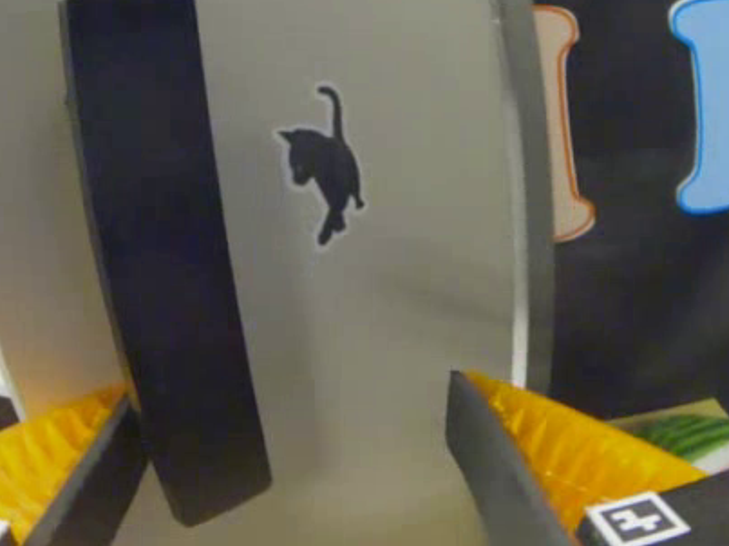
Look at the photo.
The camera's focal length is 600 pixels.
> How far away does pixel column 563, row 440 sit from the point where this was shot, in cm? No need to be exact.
12 cm
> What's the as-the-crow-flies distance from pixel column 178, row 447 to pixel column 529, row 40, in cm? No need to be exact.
25 cm
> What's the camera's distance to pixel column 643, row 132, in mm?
615 mm
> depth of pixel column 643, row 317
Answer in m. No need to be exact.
0.71 m
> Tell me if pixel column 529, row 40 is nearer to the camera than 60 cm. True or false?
True
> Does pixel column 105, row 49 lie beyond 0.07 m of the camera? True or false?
True
